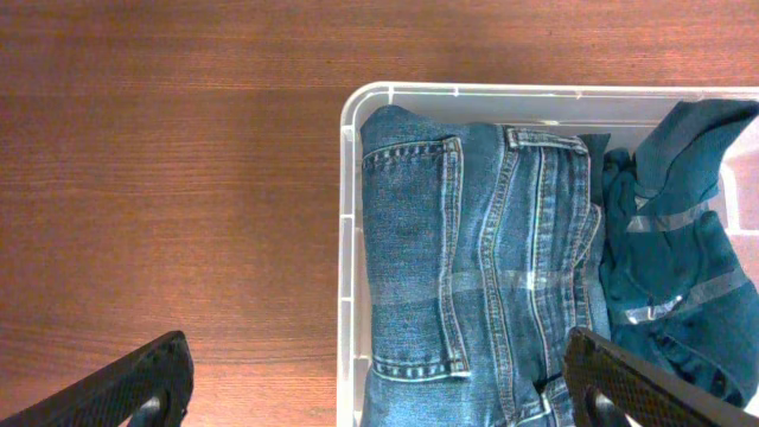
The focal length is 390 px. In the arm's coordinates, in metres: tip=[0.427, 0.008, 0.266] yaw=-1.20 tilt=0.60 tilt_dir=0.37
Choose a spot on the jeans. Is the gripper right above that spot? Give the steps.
Jeans: at (483, 218)
Where the gripper would land: (380, 305)
Error right in the picture ≈ 0.070 m
Error up in the picture ≈ 0.056 m
Picture right, in the arm's axes = (cos(yaw), sin(yaw)) = (cos(-1.20), sin(-1.20)) = (0.362, -0.932)
Picture up, in the arm's axes = (-sin(yaw), cos(yaw)) = (0.932, 0.362)
Move = error right × picture right + error up × picture up = 0.070 × (0.362, -0.932) + 0.056 × (0.932, 0.362) = (0.078, -0.045) m
Target = tip + move = (0.427, 0.008) + (0.078, -0.045) = (0.505, -0.037) m
Length of the move = √(0.078² + (-0.045)²) = 0.090 m
Lined up (within 0.02 m)? 0.090 ≥ 0.02, so no
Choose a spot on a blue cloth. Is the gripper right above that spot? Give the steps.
Blue cloth: at (678, 288)
Where the gripper would land: (380, 305)
Error right in the picture ≈ 0.216 m
Error up in the picture ≈ 0.008 m
Picture right, in the arm's axes = (cos(yaw), sin(yaw)) = (cos(-1.20), sin(-1.20)) = (0.362, -0.932)
Picture up, in the arm's axes = (-sin(yaw), cos(yaw)) = (0.932, 0.362)
Move = error right × picture right + error up × picture up = 0.216 × (0.362, -0.932) + 0.008 × (0.932, 0.362) = (0.086, -0.198) m
Target = tip + move = (0.427, 0.008) + (0.086, -0.198) = (0.513, -0.190) m
Length of the move = √(0.086² + (-0.198)²) = 0.216 m
Lined up (within 0.02 m)? 0.216 ≥ 0.02, so no
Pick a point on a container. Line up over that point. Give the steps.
Container: at (565, 110)
Where the gripper would land: (380, 305)
Error right in the picture ≈ 0.130 m
Error up in the picture ≈ 0.133 m
Picture right, in the arm's axes = (cos(yaw), sin(yaw)) = (cos(-1.20), sin(-1.20)) = (0.362, -0.932)
Picture up, in the arm's axes = (-sin(yaw), cos(yaw)) = (0.932, 0.362)
Move = error right × picture right + error up × picture up = 0.130 × (0.362, -0.932) + 0.133 × (0.932, 0.362) = (0.171, -0.073) m
Target = tip + move = (0.427, 0.008) + (0.171, -0.073) = (0.598, -0.065) m
Length of the move = √(0.171² + (-0.073)²) = 0.186 m
Lined up to begin with (within 0.02 m)? 0.186 ≥ 0.02, so no
